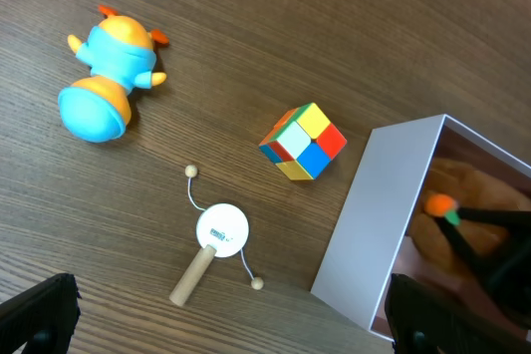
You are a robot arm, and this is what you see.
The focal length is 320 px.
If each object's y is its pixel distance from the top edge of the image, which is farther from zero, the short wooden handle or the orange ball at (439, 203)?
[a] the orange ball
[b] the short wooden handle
[b] the short wooden handle
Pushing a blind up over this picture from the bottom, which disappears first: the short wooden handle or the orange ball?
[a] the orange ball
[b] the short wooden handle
[b] the short wooden handle
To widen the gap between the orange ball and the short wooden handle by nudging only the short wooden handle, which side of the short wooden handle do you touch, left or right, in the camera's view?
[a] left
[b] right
[b] right
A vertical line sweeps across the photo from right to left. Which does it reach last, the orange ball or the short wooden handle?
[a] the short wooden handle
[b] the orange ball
[a] the short wooden handle
